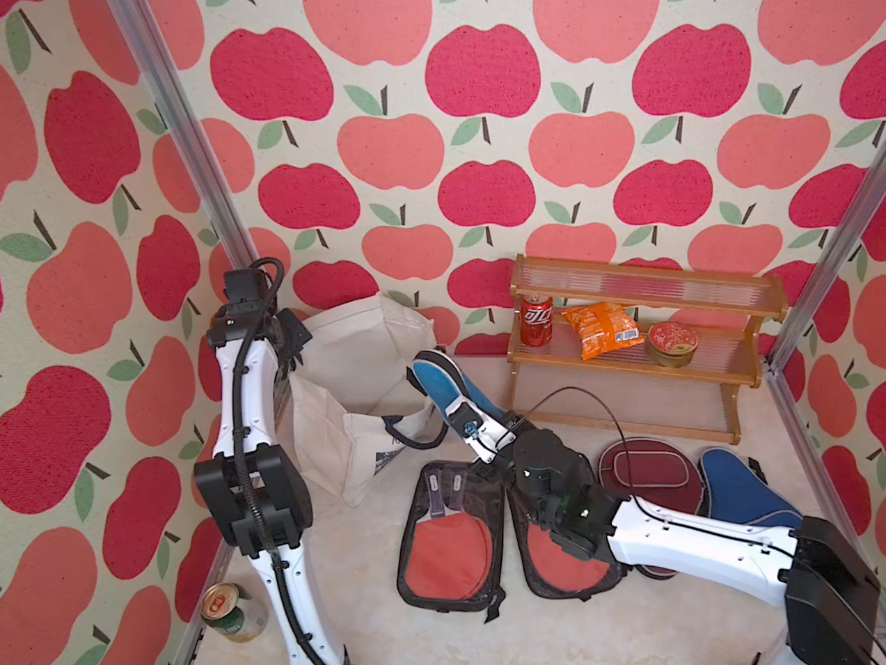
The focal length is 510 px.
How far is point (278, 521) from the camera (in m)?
0.589
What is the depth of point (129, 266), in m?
0.740
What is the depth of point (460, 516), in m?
0.936
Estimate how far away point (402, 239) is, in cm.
103.7
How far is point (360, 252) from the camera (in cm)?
106.1
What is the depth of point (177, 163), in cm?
87.3
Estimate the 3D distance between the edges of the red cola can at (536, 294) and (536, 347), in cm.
11.3
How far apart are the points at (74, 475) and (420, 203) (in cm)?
69.9
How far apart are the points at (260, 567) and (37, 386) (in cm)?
33.3
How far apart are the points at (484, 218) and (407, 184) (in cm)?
15.7
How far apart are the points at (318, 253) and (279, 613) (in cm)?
72.1
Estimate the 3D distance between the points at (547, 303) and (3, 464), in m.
0.790
